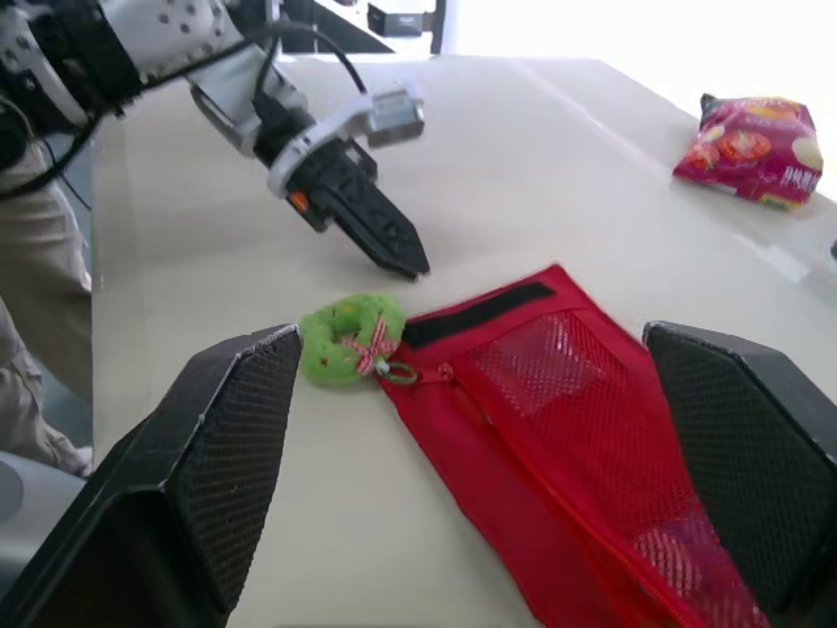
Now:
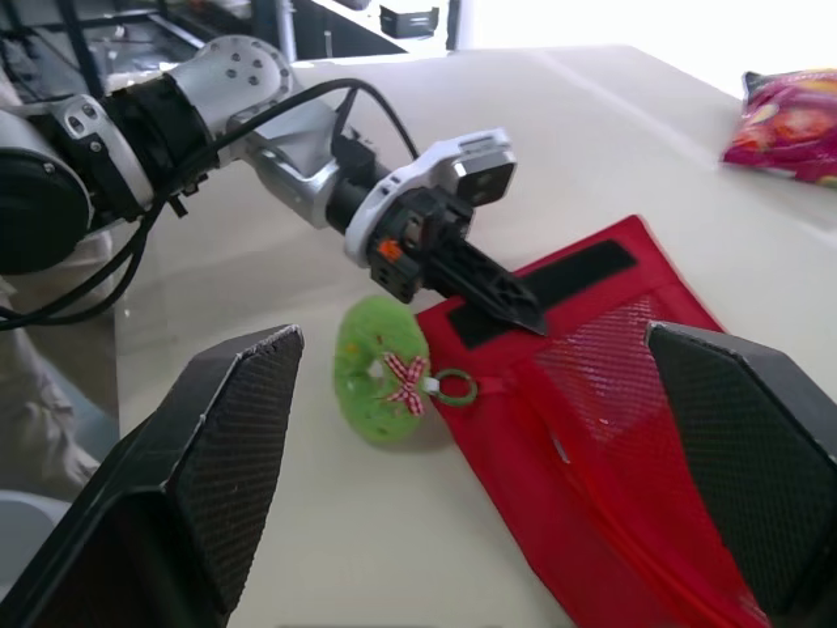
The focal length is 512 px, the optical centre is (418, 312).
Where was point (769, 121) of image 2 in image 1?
[717, 141]
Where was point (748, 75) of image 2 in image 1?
[704, 97]
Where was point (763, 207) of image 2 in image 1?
[706, 219]
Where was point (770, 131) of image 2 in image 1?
[716, 151]
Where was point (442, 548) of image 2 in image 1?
[384, 502]
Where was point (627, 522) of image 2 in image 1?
[547, 484]
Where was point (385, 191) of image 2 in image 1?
moved
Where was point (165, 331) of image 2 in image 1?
[141, 301]
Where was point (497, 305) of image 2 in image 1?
moved
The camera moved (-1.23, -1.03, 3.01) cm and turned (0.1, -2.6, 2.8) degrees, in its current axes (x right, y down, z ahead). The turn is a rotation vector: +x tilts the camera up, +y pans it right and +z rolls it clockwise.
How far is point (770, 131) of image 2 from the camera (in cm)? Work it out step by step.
Match in image 1: (716, 151)
Lens distortion: small
Without the rotation = (716, 151) rotated by (-0.1, 2.6, -2.8) degrees = (739, 132)
Disparity in x = 739 - 770 = -31 px
Pixels from centre = 739 - 418 = 321 px
Depth = (focal length · move right - pixels from centre · move ahead) / disparity = (512 · (-1.23) - 321 · 3.01) / (-31) = (-629.76 - 966.21) / (-31) = -1595.97 / (-31) = 51.5 cm
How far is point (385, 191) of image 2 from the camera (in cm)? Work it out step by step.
Match in image 1: it moved, so can't triangulate
Estimated depth ≈ 28.5 cm
